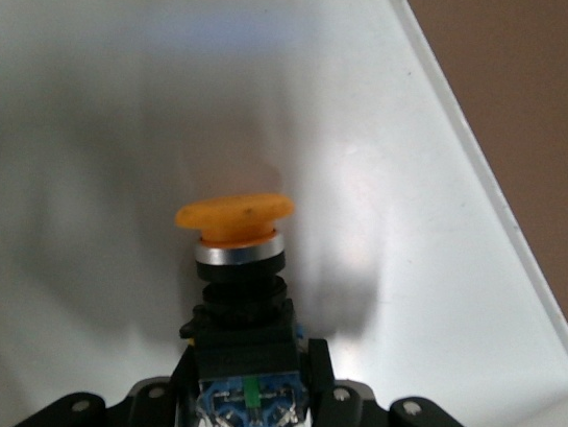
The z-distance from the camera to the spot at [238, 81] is 146 millimeters.
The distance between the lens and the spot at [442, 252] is 159 millimeters.
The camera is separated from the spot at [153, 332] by 160 millimeters.
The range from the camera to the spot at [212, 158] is 150 millimeters.
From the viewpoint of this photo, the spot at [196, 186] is 151 millimeters away.
